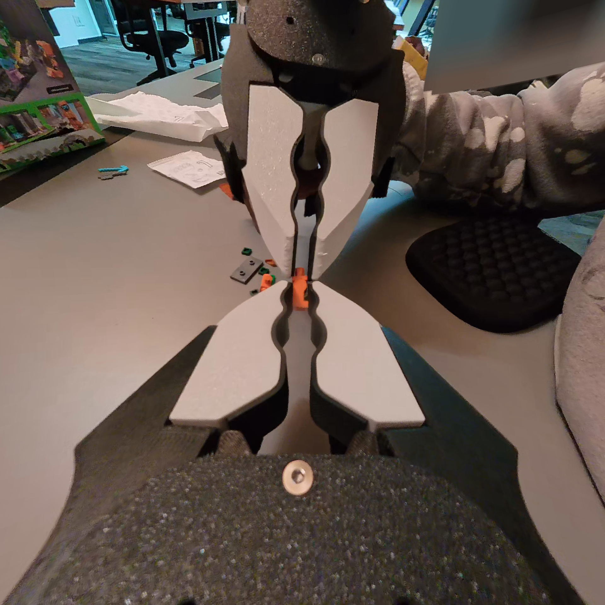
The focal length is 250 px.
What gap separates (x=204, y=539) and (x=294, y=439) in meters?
0.12

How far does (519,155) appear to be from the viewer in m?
0.24

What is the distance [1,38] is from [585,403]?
2.056 feet

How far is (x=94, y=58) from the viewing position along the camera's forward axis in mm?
3594

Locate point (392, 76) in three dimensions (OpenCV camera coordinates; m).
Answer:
(0.045, -0.112, 0.126)

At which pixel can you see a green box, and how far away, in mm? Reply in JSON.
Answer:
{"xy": [39, 131], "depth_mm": 321}

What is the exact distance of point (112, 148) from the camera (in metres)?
0.38

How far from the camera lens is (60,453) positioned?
0.461 ft

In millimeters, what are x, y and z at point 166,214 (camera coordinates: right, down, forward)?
(-154, -100, 286)

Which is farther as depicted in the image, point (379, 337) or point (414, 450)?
point (379, 337)

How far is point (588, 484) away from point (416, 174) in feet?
0.89

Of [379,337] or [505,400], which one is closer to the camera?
[379,337]

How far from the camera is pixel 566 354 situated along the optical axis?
180 mm

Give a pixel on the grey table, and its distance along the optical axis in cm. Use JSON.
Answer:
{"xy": [114, 294], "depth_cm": 21.2}

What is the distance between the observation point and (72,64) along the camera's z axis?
3.35 meters

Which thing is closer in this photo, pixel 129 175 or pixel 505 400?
pixel 505 400

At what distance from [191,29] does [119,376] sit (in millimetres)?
4676

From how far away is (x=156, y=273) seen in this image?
22.9cm

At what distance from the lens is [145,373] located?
0.17 meters
